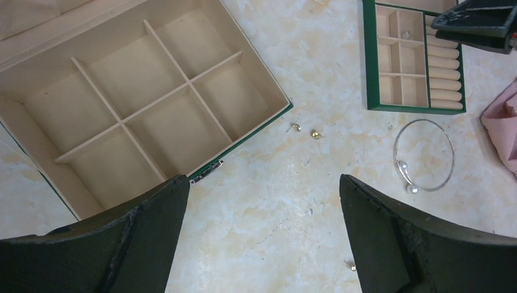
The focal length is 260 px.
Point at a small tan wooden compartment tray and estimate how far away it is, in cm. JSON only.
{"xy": [133, 102], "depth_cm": 29.4}
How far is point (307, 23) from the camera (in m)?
0.362
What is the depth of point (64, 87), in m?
0.278
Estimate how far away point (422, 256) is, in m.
0.071
